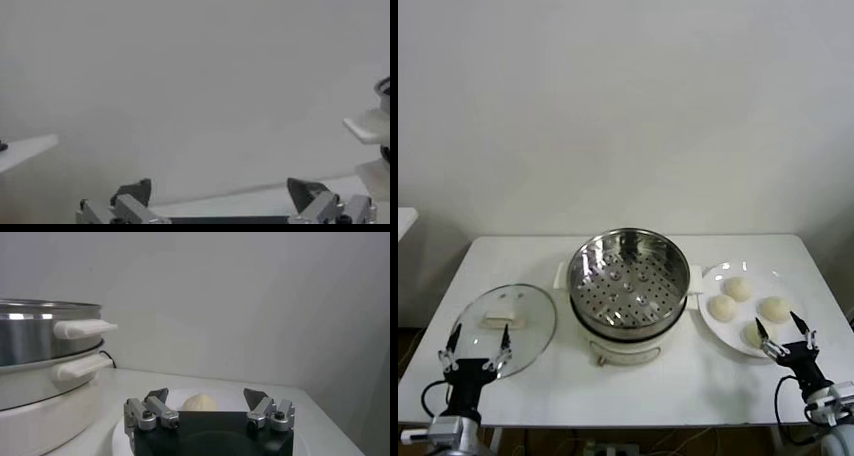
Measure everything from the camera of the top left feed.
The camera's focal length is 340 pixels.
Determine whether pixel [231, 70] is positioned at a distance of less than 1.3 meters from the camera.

yep

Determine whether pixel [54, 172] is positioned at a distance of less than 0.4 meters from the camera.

nope

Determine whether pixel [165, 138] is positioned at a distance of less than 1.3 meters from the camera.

yep

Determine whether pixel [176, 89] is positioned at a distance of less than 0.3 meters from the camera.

nope

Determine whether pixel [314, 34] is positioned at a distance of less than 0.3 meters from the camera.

nope

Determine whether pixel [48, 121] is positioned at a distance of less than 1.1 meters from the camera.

yep

